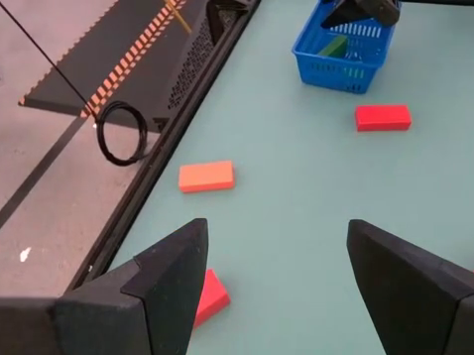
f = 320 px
**Question:** need to line up on the red block seen at (210, 295), how much each way
Round it.
**Answer:** left: 2 in, down: 5 in

**Question:** Teleop check — nudging the hand 4 in forward, would it still be short of the red block seen at (210, 295)? (yes/no)
**Answer:** yes

